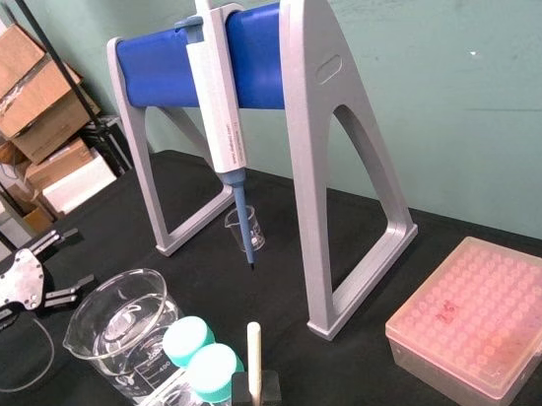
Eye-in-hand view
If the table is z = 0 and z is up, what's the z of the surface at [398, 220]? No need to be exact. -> It's 3 centimeters up.
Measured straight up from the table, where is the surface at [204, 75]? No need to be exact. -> It's 24 centimeters up.
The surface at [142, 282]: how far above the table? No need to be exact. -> Its height is 11 centimeters.
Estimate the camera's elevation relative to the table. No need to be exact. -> It's 31 centimeters up.
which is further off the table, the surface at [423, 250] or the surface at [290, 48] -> The surface at [290, 48] is higher.
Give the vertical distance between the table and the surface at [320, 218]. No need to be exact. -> Its height is 13 centimeters.
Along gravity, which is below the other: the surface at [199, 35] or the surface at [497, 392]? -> The surface at [497, 392] is lower.
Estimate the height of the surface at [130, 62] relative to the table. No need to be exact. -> It's 25 centimeters up.
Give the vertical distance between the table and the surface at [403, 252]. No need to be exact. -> Its height is 0 centimeters.
